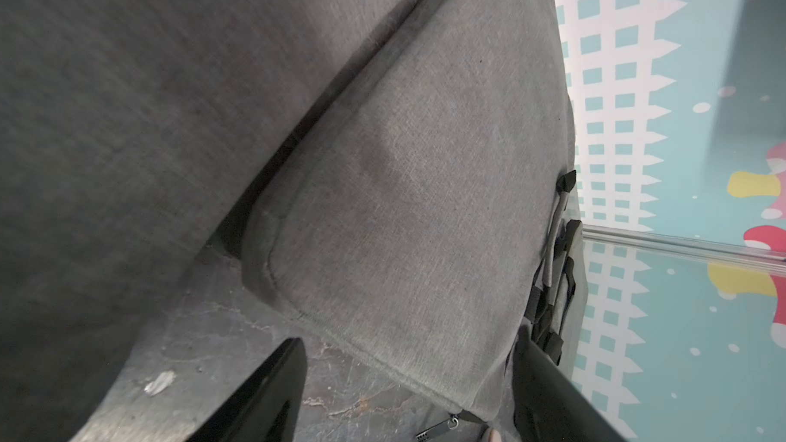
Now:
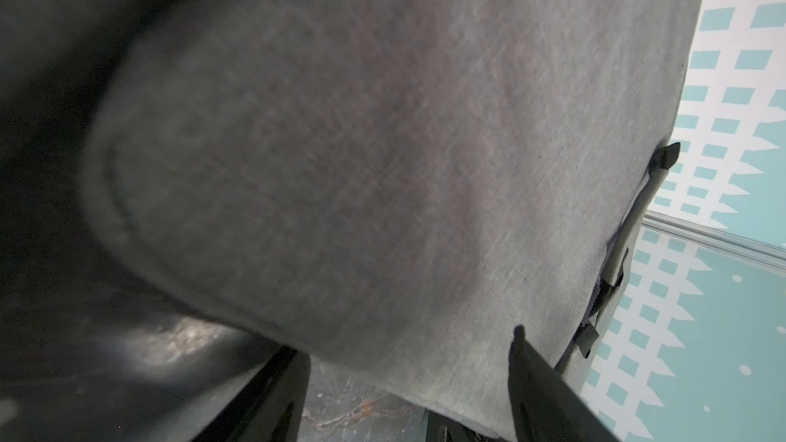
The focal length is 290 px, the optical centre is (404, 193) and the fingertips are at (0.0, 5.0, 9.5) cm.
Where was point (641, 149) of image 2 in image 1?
[544, 181]
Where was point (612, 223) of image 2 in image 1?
[539, 237]
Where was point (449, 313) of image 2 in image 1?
[410, 313]
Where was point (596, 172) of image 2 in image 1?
[508, 206]
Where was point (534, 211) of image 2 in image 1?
[460, 242]
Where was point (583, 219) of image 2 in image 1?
[507, 239]
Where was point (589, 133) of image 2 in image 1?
[491, 185]
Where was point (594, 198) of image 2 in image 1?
[513, 223]
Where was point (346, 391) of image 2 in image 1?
[347, 387]
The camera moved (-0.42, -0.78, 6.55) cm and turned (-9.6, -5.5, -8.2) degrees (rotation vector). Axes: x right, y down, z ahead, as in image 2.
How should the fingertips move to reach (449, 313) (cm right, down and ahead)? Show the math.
Match in image 1: (410, 313)
Lens distortion: small
Corrected for the turn = (410, 313) rotated by (9.6, 5.5, 8.2) degrees = (424, 261)
Shift in y = 261 - 313 = -52 px
Pixels from centre = 261 - 193 = 68 px
Depth = (focal length · move down - pixels from centre · move ahead) / shift = (290 · (-0.78) - 68 · 6.55) / (-52) = (-226.2 - 445.4) / (-52) = -671.6 / (-52) = 12.9 cm
Right of the camera ≈ 2.0 cm
Down from the camera ≈ 5.0 cm
Offset = (right, down, depth) - fingertips = (2.0, 5.0, 12.9) - (0.0, 5.0, 9.5) = (2.0, 0.0, 3.4) cm
Between the fingers? no
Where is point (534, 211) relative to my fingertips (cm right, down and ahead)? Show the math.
Match in image 1: (460, 242)
Lens distortion: small
Corrected for the turn = (460, 242) rotated by (9.6, 5.5, 8.2) degrees = (484, 203)
Shift in x = 484 - 534 = -50 px
Pixels from centre = 484 - 404 = 80 px
Depth = (focal length · move right - pixels from centre · move ahead) / shift = (290 · (-0.42) - 80 · 6.55) / (-50) = (-121.8 - 524) / (-50) = -645.8 / (-50) = 12.9 cm
Right of the camera = (x - centre x) · depth / focal length = (534 - 404) · 12.9 / 290 = 5.8 cm
Down from the camera = (y - centre y) · depth / focal length = (211 - 193) · 12.9 / 290 = 0.8 cm
Offset = (right, down, depth) - fingertips = (5.8, 0.8, 12.9) - (0.0, 5.0, 9.5) = (5.8, -4.2, 3.4) cm
Between the fingers? no
